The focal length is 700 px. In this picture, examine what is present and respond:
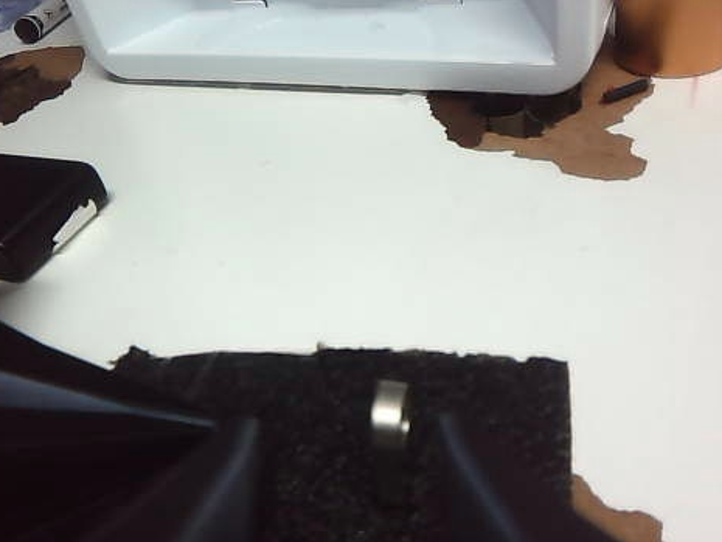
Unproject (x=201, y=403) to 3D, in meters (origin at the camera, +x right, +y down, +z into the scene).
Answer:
(-0.033, 0.028, 0.148)

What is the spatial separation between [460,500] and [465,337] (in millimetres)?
118

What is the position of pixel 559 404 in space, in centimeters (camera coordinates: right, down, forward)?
(3.7, 2.5, 13.5)

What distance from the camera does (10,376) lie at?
126 mm

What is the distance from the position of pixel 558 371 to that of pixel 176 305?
0.424 feet

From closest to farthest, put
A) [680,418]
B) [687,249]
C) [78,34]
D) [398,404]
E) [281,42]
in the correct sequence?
[398,404], [680,418], [687,249], [281,42], [78,34]

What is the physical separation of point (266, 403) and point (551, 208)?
4.90 inches

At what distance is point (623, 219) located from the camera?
21.7cm

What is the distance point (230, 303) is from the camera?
221mm

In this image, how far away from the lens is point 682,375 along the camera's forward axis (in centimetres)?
17.3

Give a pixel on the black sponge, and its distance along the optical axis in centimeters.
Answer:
(343, 479), 12.9 centimeters

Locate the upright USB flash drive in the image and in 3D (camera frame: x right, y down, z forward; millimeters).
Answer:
(390, 413), at (5, 23, 117)

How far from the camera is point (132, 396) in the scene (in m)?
0.131

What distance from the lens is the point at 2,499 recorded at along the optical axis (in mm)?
122

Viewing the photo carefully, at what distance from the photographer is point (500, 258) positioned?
8.43 inches

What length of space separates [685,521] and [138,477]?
10.8 cm

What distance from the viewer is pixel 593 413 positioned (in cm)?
16.9

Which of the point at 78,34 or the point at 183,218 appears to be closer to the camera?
the point at 183,218
